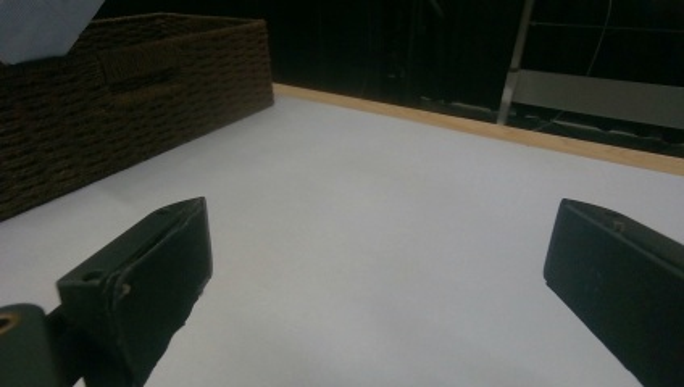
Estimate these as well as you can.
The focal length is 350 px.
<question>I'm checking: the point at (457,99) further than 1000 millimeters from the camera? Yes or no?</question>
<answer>Yes</answer>
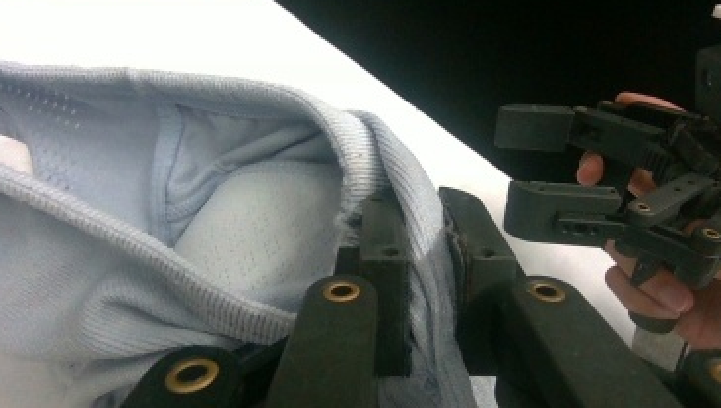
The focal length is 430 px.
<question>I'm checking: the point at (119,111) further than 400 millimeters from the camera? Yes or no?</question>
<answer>No</answer>
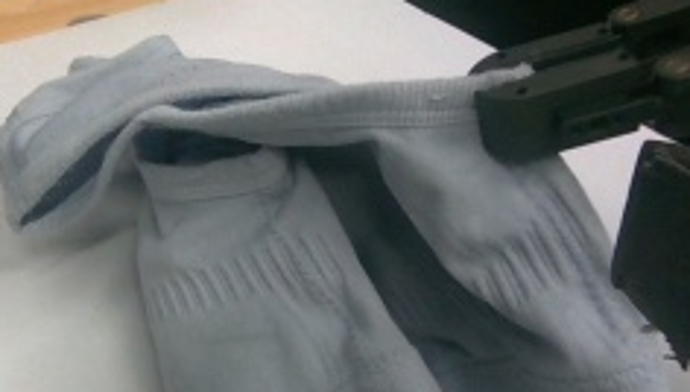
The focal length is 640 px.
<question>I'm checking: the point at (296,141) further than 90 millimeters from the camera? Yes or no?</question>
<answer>Yes</answer>
